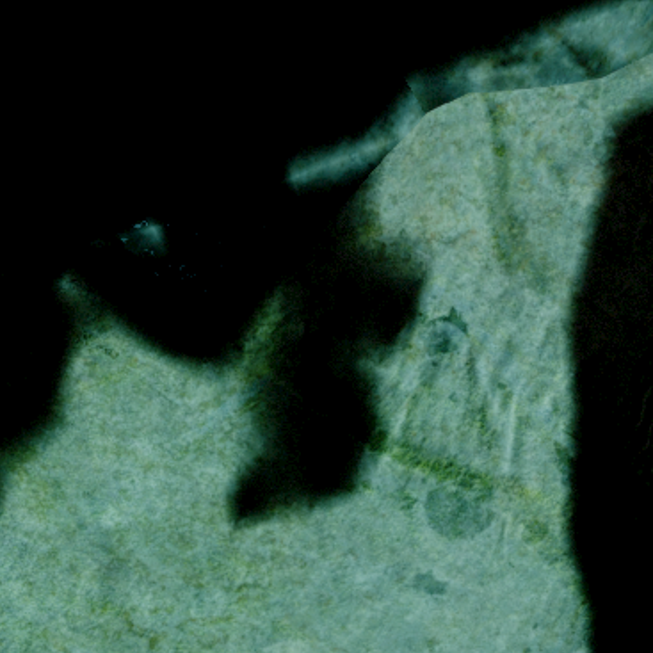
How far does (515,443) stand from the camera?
1.26 metres

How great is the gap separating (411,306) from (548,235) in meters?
0.34

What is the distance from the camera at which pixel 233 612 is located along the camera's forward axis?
1.33 meters

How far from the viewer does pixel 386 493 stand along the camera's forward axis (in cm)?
128

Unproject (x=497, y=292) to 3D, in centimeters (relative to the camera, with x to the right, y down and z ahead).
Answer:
(39, -7, 128)

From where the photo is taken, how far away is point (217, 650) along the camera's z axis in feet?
4.39

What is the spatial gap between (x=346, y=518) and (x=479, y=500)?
316 mm

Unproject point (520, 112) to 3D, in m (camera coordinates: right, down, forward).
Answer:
(0.43, -0.46, 1.27)

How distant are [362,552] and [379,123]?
0.96m

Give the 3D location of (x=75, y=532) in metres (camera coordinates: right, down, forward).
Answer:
(-0.58, 0.49, 1.36)

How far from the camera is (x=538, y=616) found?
1.24m

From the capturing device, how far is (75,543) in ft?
4.46

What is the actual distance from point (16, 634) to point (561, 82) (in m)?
1.78

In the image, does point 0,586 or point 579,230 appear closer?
point 579,230

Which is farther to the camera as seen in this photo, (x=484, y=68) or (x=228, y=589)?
(x=228, y=589)

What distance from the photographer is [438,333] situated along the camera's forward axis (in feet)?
4.26

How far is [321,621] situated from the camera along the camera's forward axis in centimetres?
130

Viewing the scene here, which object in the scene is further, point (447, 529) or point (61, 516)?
point (61, 516)

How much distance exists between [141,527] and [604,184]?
131cm

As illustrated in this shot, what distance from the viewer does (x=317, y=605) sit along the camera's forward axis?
1.31 meters

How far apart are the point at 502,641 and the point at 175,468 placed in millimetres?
879
